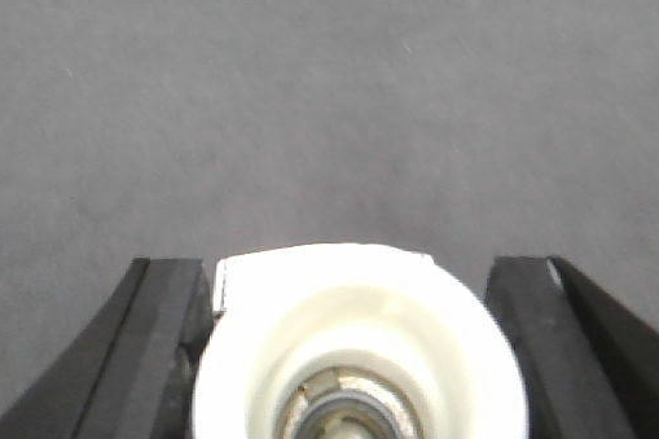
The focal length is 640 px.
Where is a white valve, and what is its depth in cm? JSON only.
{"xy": [351, 352], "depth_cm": 10.3}
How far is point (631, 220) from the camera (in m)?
0.409
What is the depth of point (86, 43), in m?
0.502
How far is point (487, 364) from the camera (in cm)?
8.5
